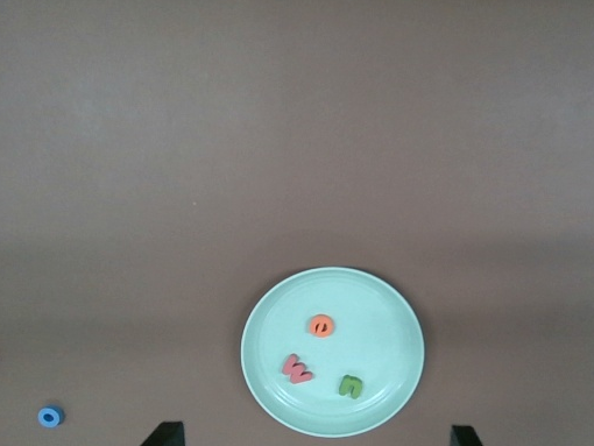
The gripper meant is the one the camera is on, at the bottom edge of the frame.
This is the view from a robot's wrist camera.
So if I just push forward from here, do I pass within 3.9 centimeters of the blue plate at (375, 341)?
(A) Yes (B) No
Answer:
B
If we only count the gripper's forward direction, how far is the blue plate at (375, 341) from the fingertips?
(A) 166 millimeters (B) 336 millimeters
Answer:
B
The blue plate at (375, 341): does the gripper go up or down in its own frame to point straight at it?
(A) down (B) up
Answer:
A
